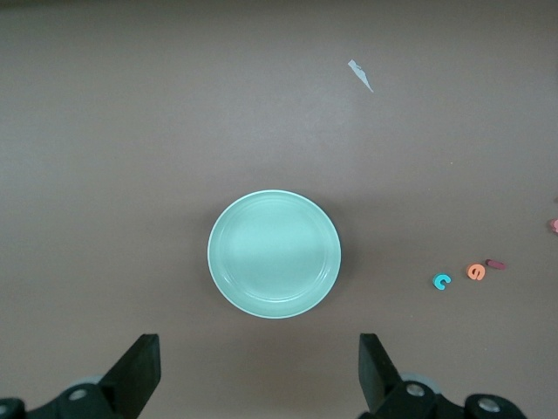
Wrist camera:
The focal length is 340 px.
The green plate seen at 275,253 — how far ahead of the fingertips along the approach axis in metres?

0.355

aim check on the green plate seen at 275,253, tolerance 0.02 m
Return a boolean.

False

